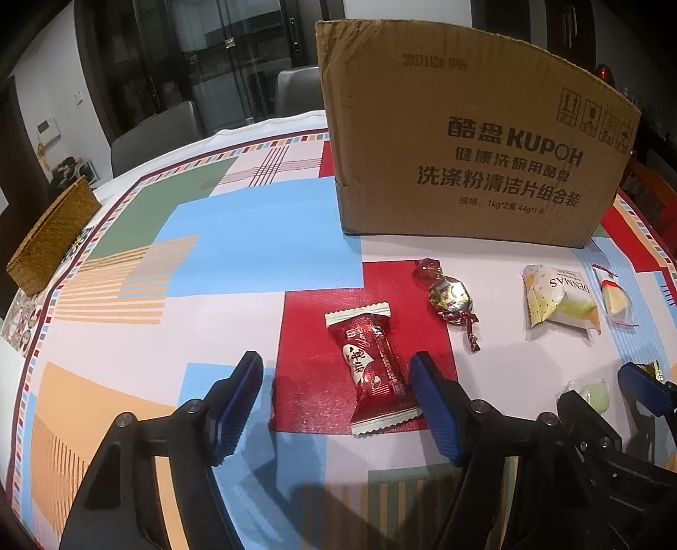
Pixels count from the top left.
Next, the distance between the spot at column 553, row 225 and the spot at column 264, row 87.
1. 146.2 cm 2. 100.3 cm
1
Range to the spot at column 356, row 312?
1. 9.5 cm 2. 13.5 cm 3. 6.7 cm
2
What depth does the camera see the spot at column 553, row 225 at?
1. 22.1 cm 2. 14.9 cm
2
